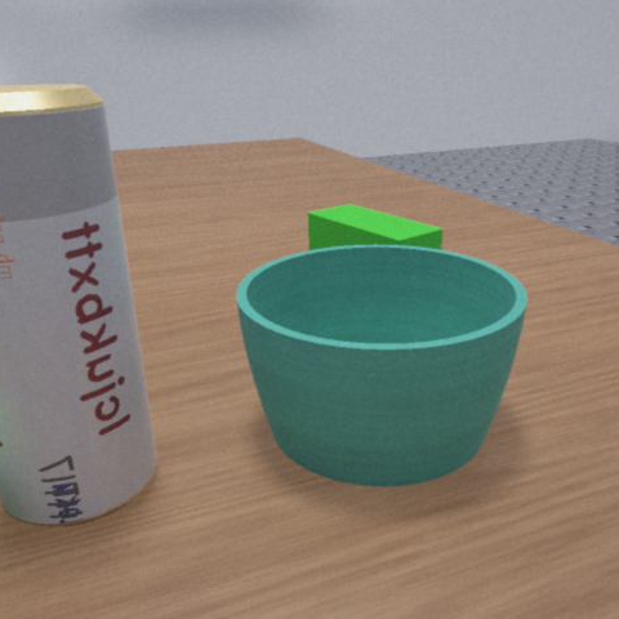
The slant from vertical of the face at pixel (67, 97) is 45 degrees.
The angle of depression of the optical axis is 23 degrees.
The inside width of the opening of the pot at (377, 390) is 10.1 centimeters.
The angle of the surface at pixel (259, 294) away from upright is 4 degrees.
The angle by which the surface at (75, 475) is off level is 90 degrees.
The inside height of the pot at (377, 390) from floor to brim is 5.6 centimeters.
